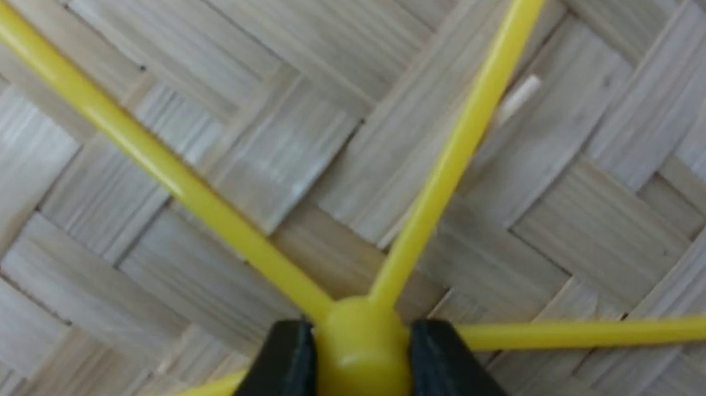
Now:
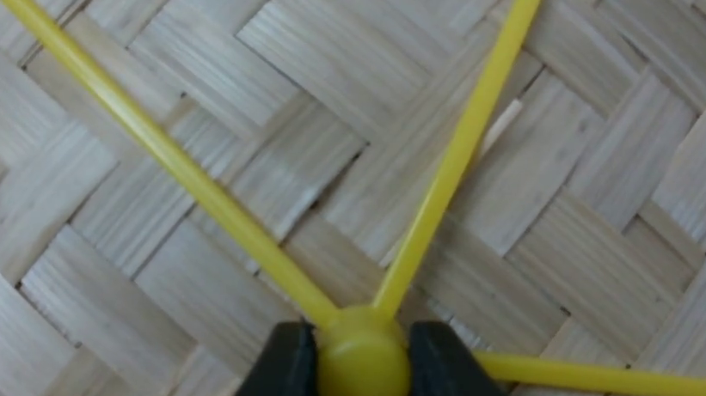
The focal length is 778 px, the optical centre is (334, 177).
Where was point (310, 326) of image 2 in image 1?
on the gripper
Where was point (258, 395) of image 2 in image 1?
on the gripper
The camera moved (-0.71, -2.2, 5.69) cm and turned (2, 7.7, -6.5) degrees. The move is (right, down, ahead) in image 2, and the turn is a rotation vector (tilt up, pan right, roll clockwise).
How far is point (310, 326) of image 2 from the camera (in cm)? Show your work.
Same point in image 1: it moves with the camera, so can't triangulate
Depth by eye ≈ 11.3 cm
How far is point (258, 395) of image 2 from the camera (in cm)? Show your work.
Same point in image 1: it moves with the camera, so can't triangulate
Depth by eye ≈ 9.2 cm
